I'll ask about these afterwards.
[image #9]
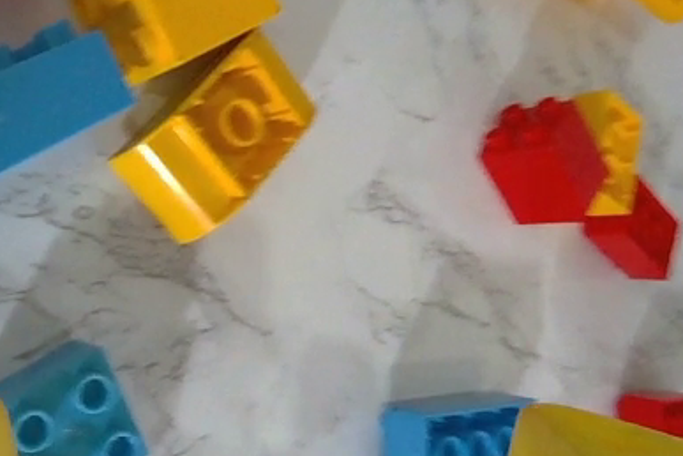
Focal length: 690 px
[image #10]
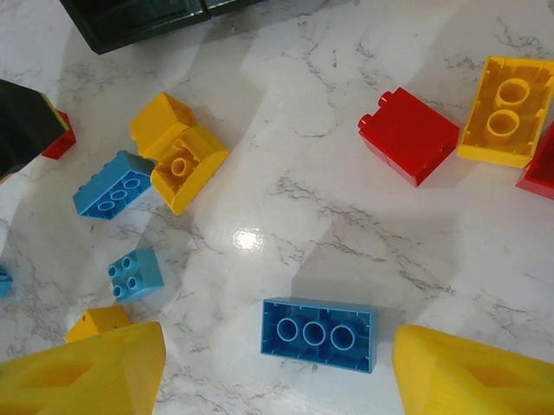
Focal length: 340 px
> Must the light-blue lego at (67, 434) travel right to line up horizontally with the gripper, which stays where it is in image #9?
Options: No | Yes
Yes
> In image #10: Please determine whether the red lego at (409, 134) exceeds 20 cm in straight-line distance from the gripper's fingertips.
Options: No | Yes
No
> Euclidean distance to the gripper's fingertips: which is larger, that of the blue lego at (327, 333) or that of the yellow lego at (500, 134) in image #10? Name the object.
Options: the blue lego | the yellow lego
the yellow lego
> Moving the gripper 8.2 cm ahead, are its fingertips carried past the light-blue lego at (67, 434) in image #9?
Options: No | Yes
Yes
